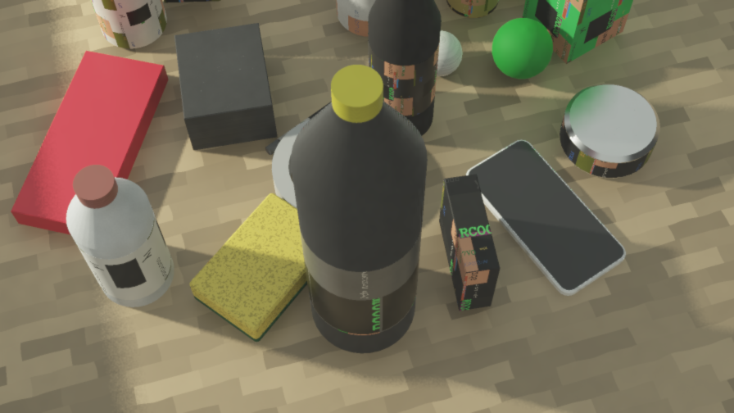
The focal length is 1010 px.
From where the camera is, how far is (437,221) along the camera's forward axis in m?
0.889

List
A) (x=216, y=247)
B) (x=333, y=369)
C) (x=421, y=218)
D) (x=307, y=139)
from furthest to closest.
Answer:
(x=216, y=247) → (x=333, y=369) → (x=421, y=218) → (x=307, y=139)

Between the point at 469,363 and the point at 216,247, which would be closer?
the point at 469,363

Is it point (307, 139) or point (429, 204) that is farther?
point (429, 204)

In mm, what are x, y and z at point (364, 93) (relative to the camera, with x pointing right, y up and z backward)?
(-2, 65, -577)

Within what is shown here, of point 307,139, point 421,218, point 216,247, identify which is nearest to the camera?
point 307,139

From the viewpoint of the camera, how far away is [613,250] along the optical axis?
86.5 cm

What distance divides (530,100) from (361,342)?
0.299 metres

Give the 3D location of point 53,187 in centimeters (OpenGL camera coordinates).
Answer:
(-27.4, 1.7, -88.2)

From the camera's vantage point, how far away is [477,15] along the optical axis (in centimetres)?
99.2

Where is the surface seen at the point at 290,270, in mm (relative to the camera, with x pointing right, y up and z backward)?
(-64, -53, -836)

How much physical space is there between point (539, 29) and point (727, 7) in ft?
0.719

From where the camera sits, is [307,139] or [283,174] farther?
[283,174]

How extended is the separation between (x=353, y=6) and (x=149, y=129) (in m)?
0.224

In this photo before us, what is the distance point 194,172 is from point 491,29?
12.74 inches

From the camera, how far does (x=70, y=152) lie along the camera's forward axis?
0.899m

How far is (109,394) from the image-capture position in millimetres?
814

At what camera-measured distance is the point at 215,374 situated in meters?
0.821

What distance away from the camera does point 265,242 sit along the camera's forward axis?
849 millimetres

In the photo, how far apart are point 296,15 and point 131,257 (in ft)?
1.115

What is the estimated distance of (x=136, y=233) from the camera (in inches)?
30.04

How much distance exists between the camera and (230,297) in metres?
0.825

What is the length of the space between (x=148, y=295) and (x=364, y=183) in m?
0.303
